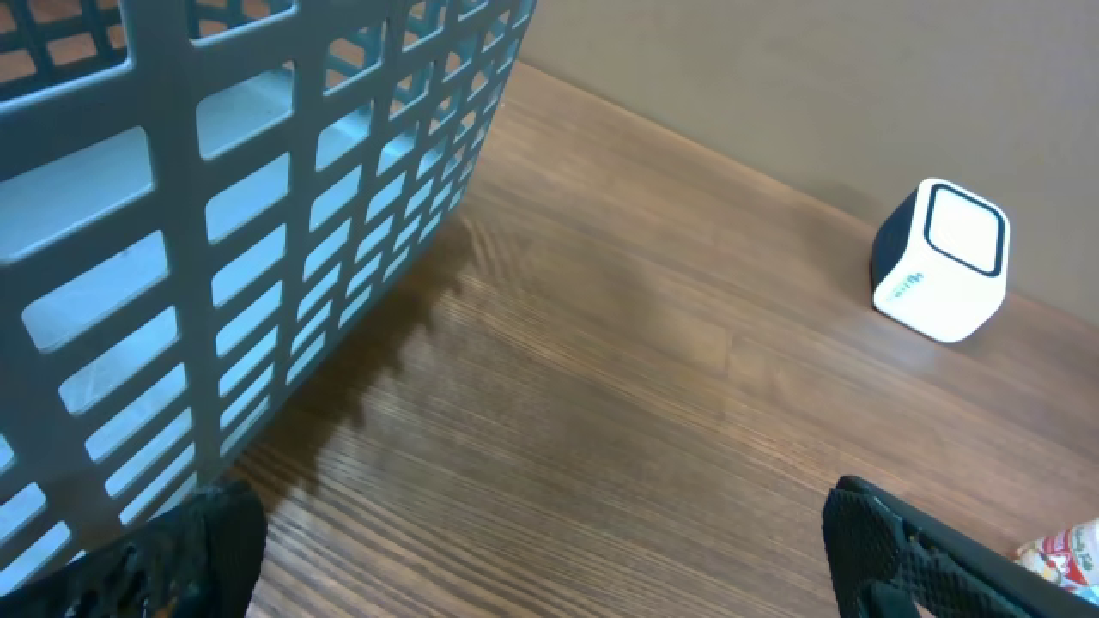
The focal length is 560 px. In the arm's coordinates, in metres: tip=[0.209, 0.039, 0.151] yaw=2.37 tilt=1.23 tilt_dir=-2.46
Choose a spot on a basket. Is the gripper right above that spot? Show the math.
Basket: at (321, 91)
Spot straight below the gripper: below the picture
Gap right in the picture ~ -0.060 m
Gap up in the picture ~ 0.084 m
Picture right, in the arm's axes = (cos(yaw), sin(yaw)) = (cos(2.37), sin(2.37)) = (-0.717, 0.697)
Picture up, in the arm's axes = (-sin(yaw), cos(yaw)) = (-0.697, -0.717)
Move = gap right * picture right + gap up * picture up = -0.060 * (-0.717, 0.697) + 0.084 * (-0.697, -0.717) = (-0.016, -0.102) m
Target = tip + move = (0.209, 0.039) + (-0.016, -0.102) = (0.193, -0.063) m
Distance to move = sqrt((-0.016)**2 + (-0.102)**2) = 0.103 m
Lined up (within 0.02 m)? 0.103 >= 0.02, so no
